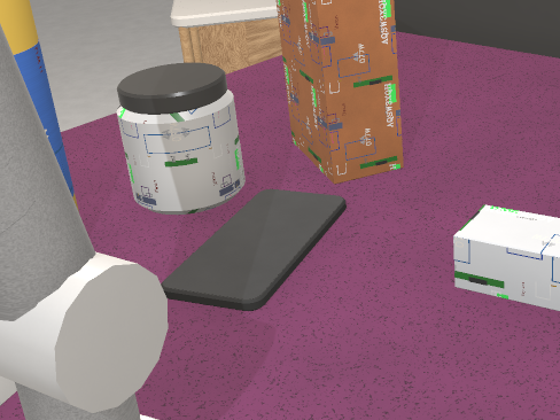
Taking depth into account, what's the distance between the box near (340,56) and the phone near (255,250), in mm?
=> Estimated: 165 mm.
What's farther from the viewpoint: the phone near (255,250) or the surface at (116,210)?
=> That's the surface at (116,210).
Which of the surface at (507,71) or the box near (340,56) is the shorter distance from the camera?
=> The box near (340,56) is nearer.
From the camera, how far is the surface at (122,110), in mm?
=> That's 661 mm.
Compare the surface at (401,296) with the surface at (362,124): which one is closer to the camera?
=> It looks like the surface at (401,296) is nearer.
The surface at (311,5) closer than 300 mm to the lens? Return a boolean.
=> false
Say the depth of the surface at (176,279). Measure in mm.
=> I'd estimate 570 mm.
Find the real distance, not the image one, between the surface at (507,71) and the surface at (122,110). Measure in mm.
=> The distance is about 432 mm.
